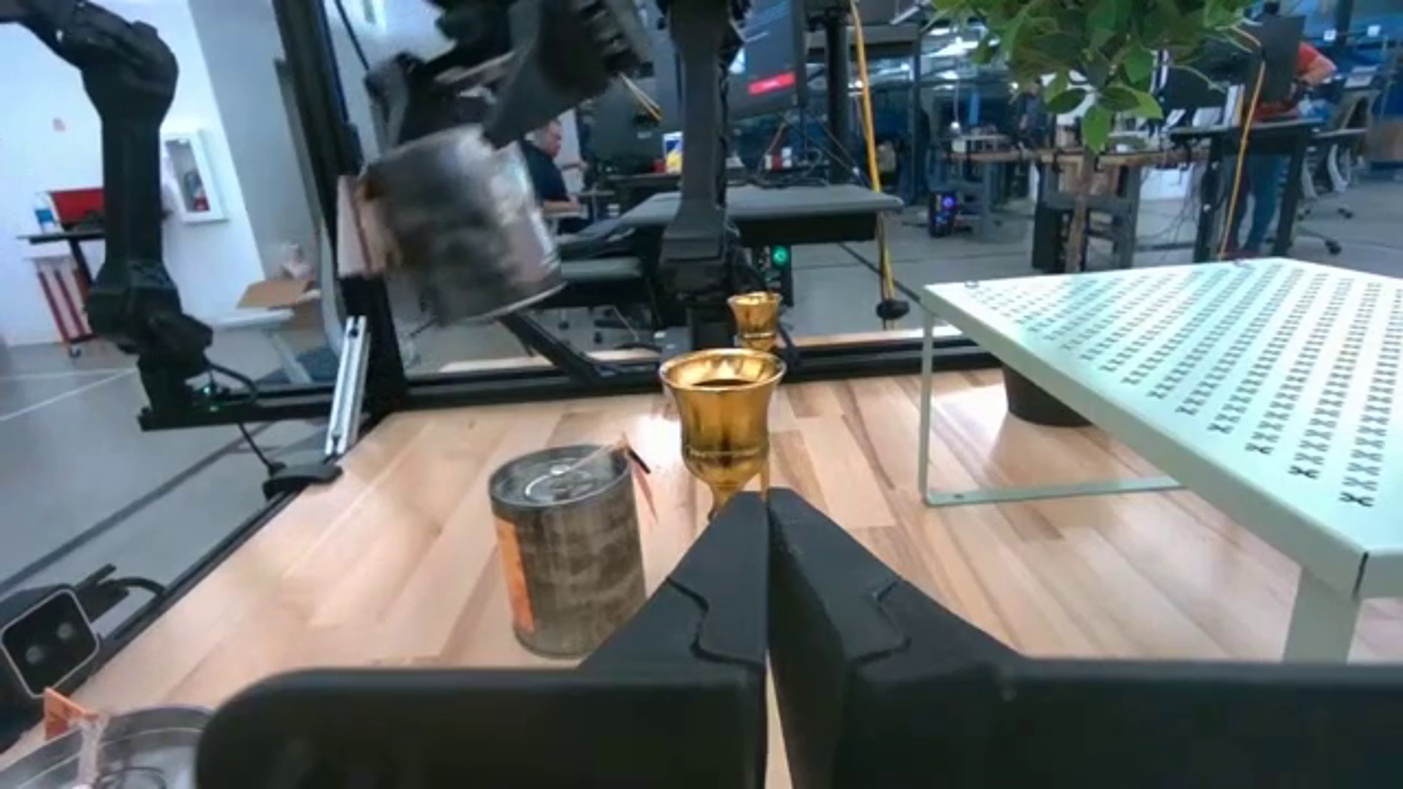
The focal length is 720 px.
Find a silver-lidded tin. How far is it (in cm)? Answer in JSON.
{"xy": [562, 489], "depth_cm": 35.1}
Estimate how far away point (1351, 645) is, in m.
0.161
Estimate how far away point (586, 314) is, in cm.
121.0
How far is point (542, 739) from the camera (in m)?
0.036
